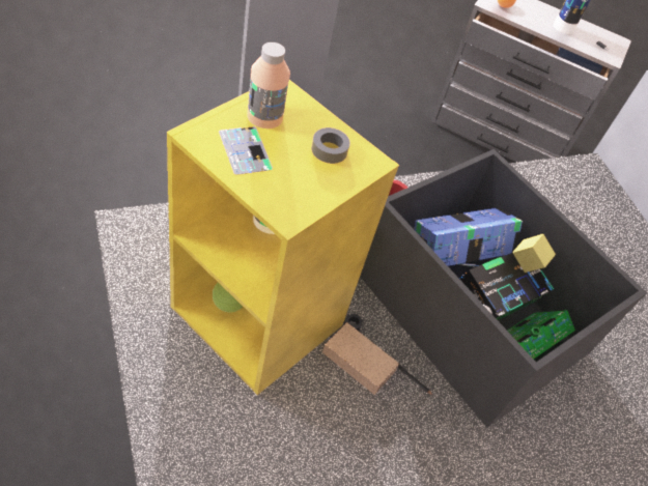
3D dist the cube at (534, 253) to the card at (245, 150) (feet):
2.0
the card at (245, 150) range from camera (feet):
3.1
the box at (360, 358) camera depth (feet):
4.0
pixel (578, 264) depth estimate (feet):
4.2
depth of the cube at (534, 253) (feet):
4.1
deeper of pixel (441, 168) and pixel (463, 391):
pixel (441, 168)
viewer distance to pixel (419, 308) (feet):
4.1
pixel (201, 308) z-depth (feet):
4.2
